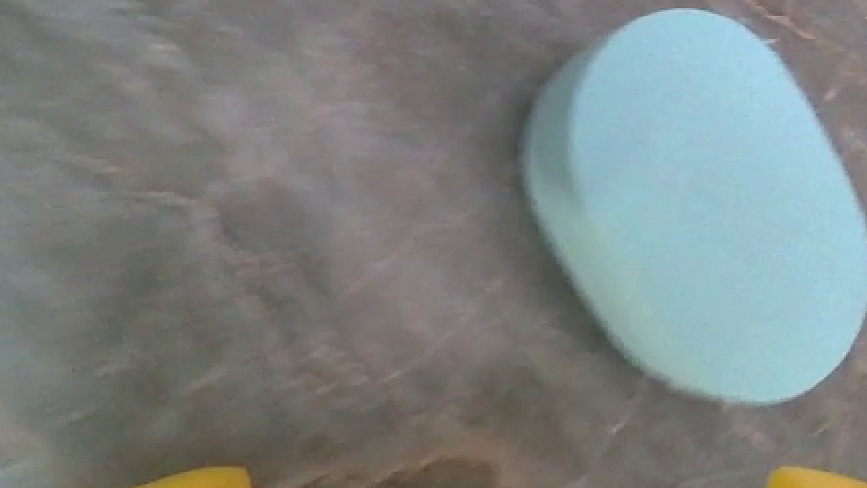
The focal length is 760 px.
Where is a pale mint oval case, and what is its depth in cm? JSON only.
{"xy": [691, 195], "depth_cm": 10.4}
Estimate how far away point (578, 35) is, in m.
0.127
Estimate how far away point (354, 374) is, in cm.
11.2
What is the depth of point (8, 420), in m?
0.097
